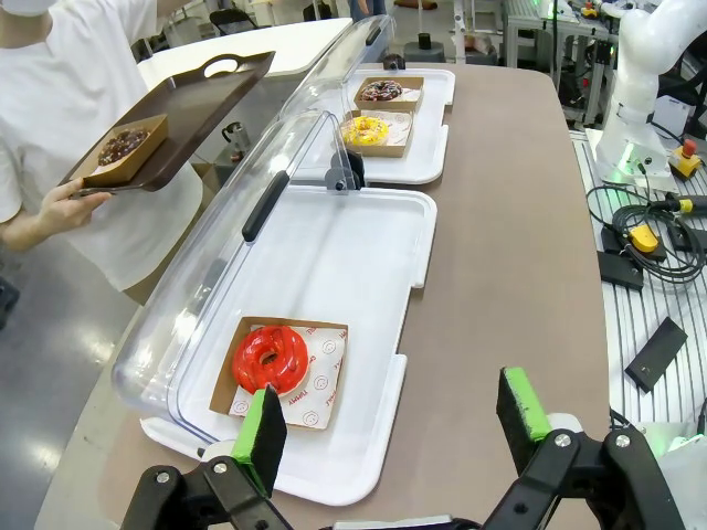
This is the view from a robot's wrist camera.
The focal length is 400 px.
How much distance separates the camera from the paper liner at (320, 377)? Roughly is fine. -> Around 457 millimetres
How far apart are the paper liner at (320, 377) and pixel (443, 268) in real space, point to point? Roughly is fine. -> Around 223 millimetres
distance from camera to pixel (626, 385)? Roughly is fine. -> Around 523 millimetres
